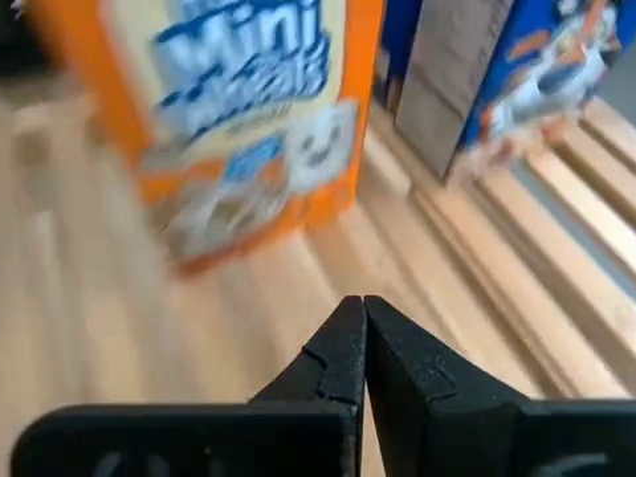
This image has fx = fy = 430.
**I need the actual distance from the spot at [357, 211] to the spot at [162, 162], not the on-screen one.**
87 mm.

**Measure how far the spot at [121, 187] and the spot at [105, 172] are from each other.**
11 mm.

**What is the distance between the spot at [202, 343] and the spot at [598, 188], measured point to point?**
180 mm.

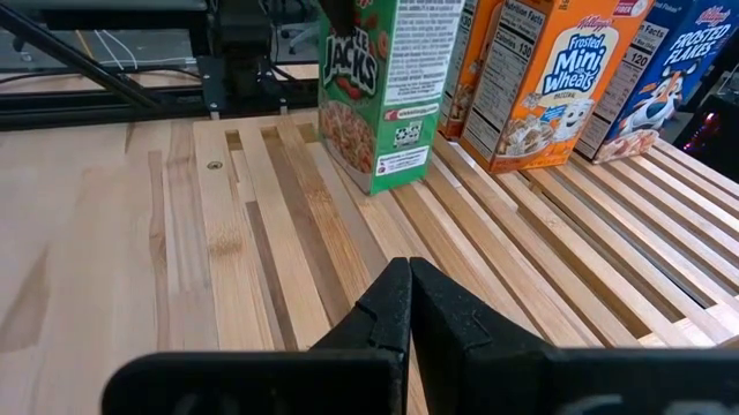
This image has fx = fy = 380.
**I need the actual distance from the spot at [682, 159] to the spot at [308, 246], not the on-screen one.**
338 mm.

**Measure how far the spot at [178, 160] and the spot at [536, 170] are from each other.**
452 mm.

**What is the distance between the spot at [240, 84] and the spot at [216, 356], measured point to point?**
627 mm.

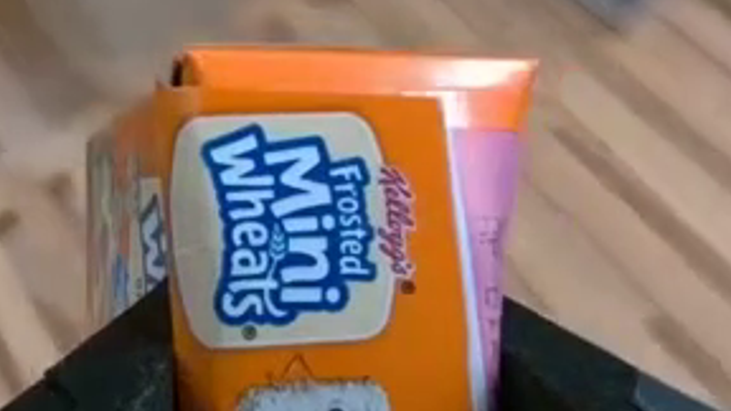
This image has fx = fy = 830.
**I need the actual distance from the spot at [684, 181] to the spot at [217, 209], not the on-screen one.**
251 mm.

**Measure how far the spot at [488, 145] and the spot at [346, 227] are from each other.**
18 mm.

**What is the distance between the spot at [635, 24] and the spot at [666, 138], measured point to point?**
46 mm.

